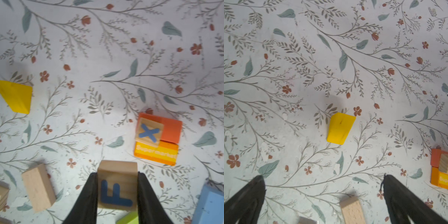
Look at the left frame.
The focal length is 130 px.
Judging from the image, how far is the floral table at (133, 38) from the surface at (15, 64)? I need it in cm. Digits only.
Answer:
19.5
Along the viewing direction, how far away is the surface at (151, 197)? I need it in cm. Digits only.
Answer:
6.8
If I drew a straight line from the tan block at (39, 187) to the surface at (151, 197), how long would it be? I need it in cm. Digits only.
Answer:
19.1
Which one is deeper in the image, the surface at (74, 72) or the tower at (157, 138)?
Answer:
surface at (74, 72)
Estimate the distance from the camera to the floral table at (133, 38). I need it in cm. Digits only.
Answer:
18.7
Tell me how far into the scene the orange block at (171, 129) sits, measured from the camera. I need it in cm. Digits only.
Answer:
16.8
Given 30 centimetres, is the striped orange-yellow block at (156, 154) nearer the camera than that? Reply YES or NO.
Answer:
YES
